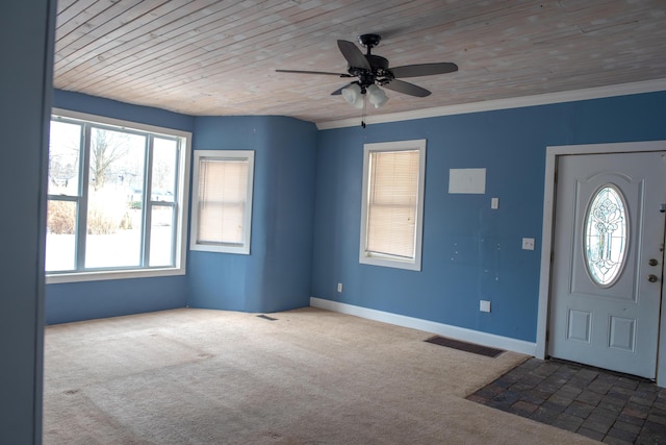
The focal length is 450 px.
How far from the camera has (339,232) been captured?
6117mm

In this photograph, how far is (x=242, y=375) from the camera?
3.63 m

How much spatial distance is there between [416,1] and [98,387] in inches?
131

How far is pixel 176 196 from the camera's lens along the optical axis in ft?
19.4

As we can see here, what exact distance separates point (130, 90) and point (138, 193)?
4.37 ft

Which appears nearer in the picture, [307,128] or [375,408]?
[375,408]

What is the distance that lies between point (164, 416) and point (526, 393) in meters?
2.66

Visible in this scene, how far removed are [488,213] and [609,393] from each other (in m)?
1.95

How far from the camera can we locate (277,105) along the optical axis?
17.5ft

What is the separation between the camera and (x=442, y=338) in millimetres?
4984

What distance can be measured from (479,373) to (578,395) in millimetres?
754

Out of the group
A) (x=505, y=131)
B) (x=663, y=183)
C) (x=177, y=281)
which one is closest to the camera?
(x=663, y=183)

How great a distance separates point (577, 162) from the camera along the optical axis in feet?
14.1

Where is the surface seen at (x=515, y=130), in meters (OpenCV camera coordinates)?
(1.86, -0.93, 4.61)

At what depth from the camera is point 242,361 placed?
157 inches

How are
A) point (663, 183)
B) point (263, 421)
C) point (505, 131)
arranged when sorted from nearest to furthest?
point (263, 421) < point (663, 183) < point (505, 131)

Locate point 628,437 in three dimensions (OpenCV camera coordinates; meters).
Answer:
(1.88, 1.36, 2.89)

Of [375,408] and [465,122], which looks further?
[465,122]

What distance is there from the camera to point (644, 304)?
391 cm

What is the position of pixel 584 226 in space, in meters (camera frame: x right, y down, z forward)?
(2.36, 0.04, 4.26)

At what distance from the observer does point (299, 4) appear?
2.62 meters

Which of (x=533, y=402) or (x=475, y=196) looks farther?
(x=475, y=196)

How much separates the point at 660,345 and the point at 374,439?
276 centimetres
